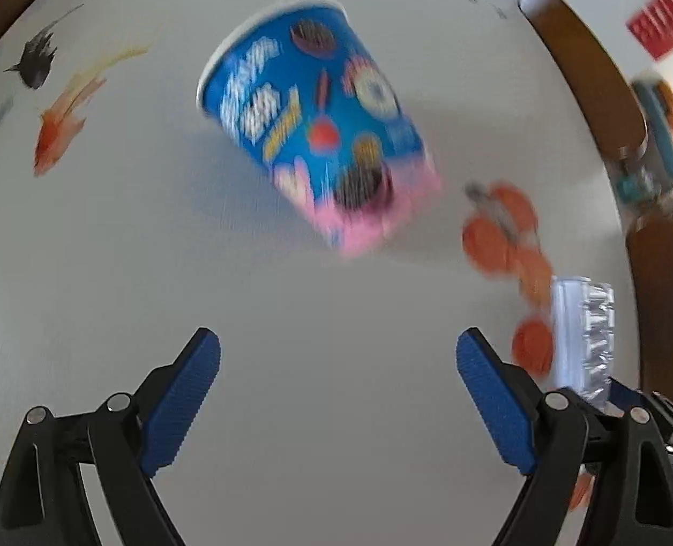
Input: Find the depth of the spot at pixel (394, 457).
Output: ~179 mm
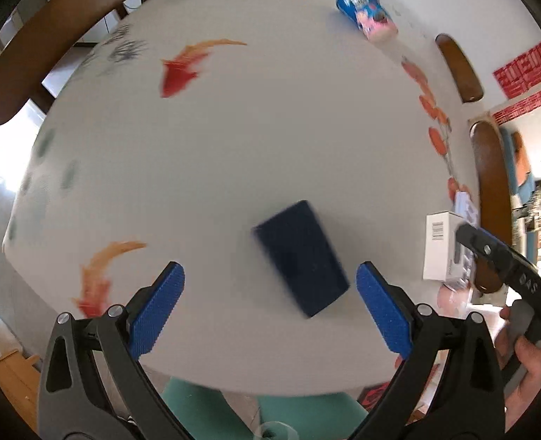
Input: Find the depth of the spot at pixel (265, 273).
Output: ~187 mm
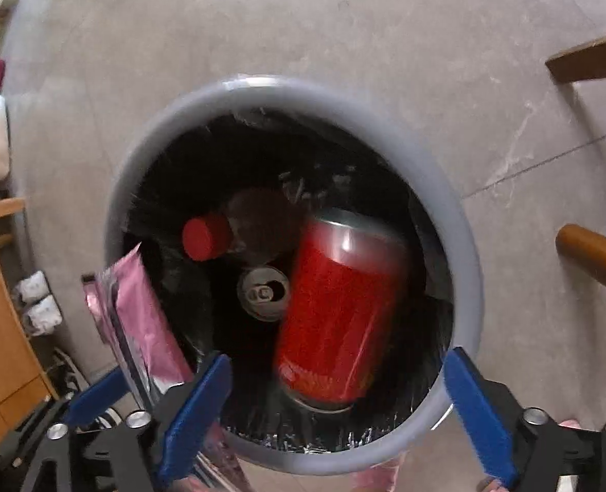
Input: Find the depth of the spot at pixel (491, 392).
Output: ~76 mm
